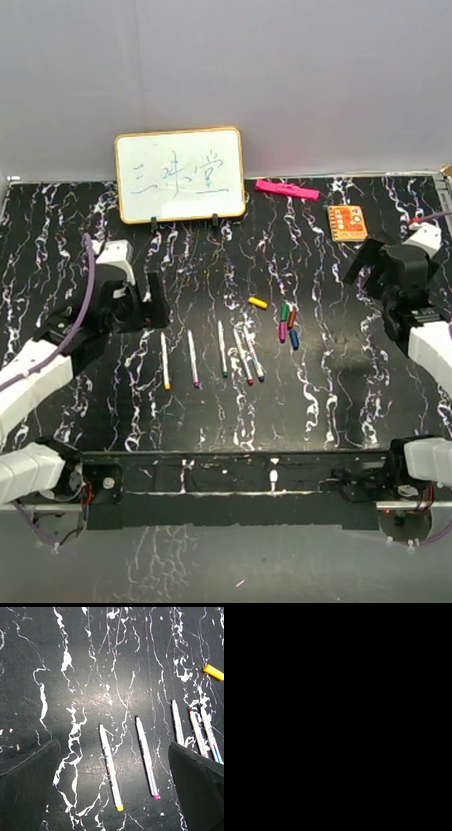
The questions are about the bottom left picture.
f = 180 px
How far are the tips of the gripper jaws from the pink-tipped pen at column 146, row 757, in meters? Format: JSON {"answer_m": 0.140}
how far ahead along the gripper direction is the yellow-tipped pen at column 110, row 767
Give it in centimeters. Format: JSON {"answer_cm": 3.5}
